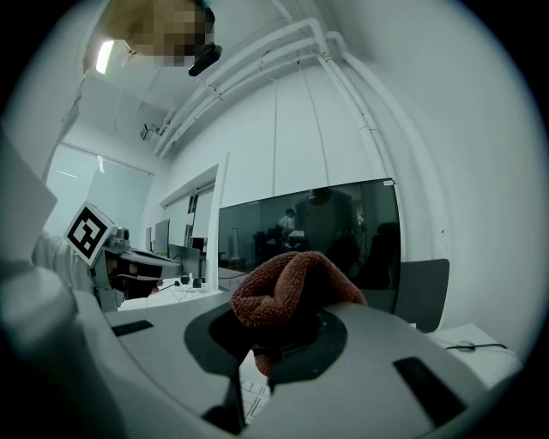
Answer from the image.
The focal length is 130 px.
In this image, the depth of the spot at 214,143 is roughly 129.5 cm.
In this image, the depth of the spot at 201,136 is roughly 162.9 cm.
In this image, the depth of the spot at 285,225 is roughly 37.4 cm.
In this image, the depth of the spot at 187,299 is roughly 53.5 cm.
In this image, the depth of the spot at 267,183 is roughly 76.5 cm.
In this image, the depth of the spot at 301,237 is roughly 34.4 cm.
